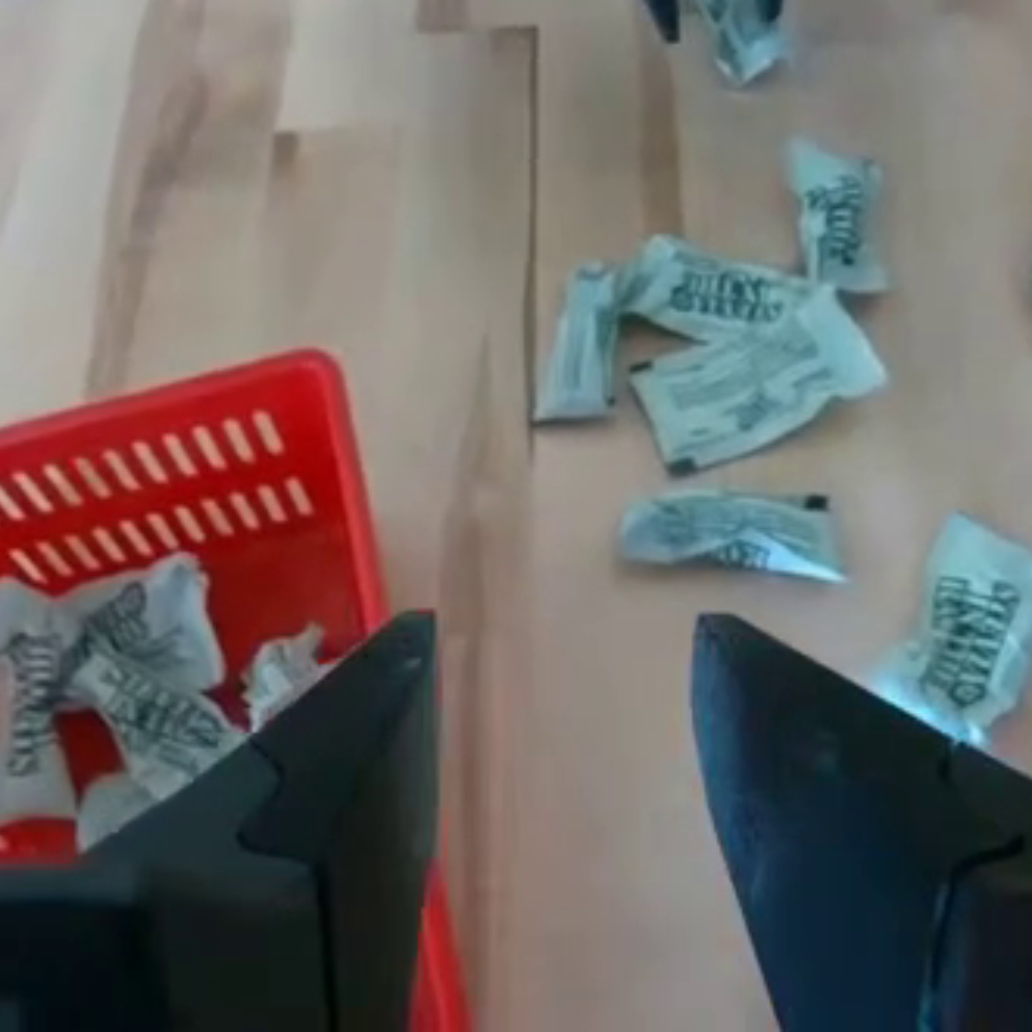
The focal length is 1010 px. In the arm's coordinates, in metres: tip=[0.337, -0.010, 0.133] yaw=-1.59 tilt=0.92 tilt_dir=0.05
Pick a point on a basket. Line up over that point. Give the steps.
Basket: pixel (207, 469)
Where the gripper would land: (580, 888)
Gap right in the picture ≈ -0.082 m
Gap up in the picture ≈ 0.086 m
Picture right, in the arm's axes = (cos(yaw), sin(yaw)) = (cos(-1.59), sin(-1.59)) = (-0.019, -1.000)
Picture up, in the arm's axes = (-sin(yaw), cos(yaw)) = (1.000, -0.019)
Move = gap right × picture right + gap up × picture up = -0.082 × (-0.019, -1.000) + 0.086 × (1.000, -0.019) = (0.088, 0.080) m
New position = tip + move = (0.337, -0.010) + (0.088, 0.080) = (0.425, 0.070) m
Length of the move = √(0.088² + 0.080²) = 0.119 m
Lined up before moving (within 0.02 m)? 0.119 ≥ 0.02, so no
